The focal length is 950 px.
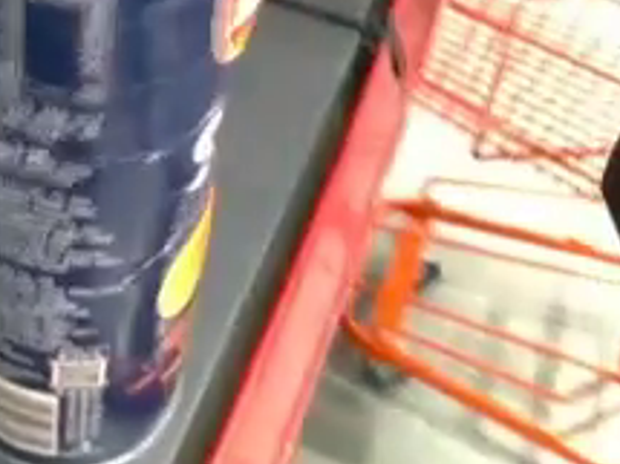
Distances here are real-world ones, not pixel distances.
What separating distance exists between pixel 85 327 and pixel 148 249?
25 mm

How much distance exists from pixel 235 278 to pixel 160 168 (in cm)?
14.2

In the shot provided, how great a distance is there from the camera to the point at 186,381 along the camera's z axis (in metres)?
0.27

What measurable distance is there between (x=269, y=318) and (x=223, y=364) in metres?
0.03

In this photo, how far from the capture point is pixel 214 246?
30.5 cm

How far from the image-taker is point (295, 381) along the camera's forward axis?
0.979ft

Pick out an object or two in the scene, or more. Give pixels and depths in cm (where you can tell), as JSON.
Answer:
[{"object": "can", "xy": [79, 56], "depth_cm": 13.7}, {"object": "orange cart", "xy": [543, 257]}]

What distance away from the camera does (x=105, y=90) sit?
5.63 inches

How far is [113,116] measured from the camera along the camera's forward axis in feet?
0.48

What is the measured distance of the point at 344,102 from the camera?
0.37 meters

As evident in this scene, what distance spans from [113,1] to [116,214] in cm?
4.6

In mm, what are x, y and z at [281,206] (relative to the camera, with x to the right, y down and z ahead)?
(-11, -9, 325)

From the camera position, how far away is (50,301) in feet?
0.59

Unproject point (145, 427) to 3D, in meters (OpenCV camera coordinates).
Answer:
(-0.043, 0.051, 0.243)

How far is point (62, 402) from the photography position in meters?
0.21
